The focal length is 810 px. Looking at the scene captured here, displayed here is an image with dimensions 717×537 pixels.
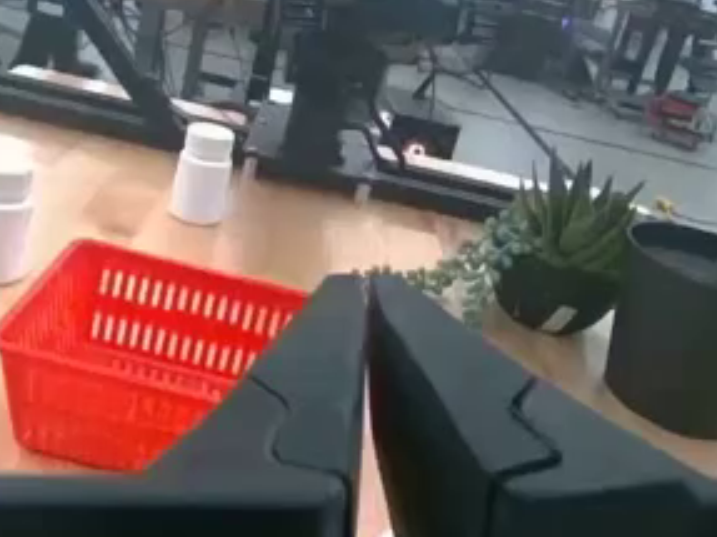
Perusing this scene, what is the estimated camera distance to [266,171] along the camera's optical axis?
2.484 ft

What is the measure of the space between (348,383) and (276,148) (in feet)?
2.29

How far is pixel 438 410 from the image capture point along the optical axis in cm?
7.6

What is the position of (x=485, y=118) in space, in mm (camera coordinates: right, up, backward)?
(660, 792, -4293)

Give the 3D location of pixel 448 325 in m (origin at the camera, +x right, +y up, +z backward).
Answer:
(0.010, -0.006, -0.092)

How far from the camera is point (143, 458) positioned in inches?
13.29

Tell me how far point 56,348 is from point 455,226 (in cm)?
44.4

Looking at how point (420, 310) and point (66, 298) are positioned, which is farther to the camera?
point (66, 298)

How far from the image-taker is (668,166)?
4.64 meters

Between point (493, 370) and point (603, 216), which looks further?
point (603, 216)

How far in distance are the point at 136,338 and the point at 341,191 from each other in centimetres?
37.4

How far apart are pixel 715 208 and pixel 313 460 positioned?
14.463 feet

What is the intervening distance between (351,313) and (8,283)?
0.42m

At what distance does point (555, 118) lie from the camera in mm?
4513

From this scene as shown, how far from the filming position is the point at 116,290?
16.48 inches

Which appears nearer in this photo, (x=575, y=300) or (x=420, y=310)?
(x=420, y=310)

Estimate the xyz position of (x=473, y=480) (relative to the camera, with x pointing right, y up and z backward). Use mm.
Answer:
(9, -17, -69)

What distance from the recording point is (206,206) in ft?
2.00

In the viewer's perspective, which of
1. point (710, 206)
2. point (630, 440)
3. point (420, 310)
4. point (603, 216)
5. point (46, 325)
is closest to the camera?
point (630, 440)

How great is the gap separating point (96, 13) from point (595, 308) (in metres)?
0.49

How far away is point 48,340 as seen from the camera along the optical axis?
1.242ft

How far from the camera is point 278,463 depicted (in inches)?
2.44

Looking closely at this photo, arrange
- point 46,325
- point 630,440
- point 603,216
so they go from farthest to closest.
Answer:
point 603,216
point 46,325
point 630,440
